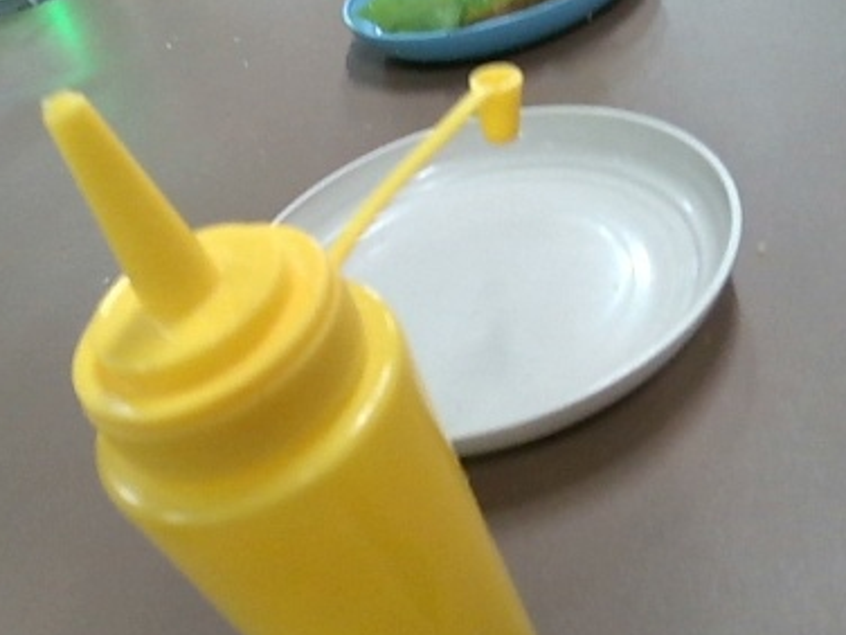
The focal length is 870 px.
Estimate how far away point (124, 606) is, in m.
0.280
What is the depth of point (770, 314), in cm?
29.0
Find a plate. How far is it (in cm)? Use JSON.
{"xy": [554, 262], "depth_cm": 33.5}
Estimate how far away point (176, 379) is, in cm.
10.1
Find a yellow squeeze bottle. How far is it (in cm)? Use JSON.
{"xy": [273, 449], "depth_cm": 10.6}
